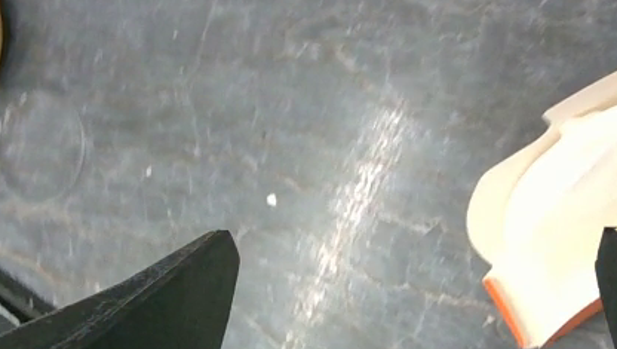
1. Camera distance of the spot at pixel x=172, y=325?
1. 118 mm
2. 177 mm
1
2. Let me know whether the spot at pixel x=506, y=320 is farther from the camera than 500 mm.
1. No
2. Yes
1
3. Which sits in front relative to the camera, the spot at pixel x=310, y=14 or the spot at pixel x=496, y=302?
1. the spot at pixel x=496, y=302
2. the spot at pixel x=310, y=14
1
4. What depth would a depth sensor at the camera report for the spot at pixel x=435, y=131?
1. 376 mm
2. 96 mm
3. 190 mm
1
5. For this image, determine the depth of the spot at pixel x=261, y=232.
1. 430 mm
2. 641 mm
1
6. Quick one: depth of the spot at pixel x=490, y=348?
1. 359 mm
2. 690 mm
1
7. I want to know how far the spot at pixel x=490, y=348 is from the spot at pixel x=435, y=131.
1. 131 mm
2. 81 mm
1
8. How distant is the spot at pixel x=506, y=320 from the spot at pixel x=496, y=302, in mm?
12 mm
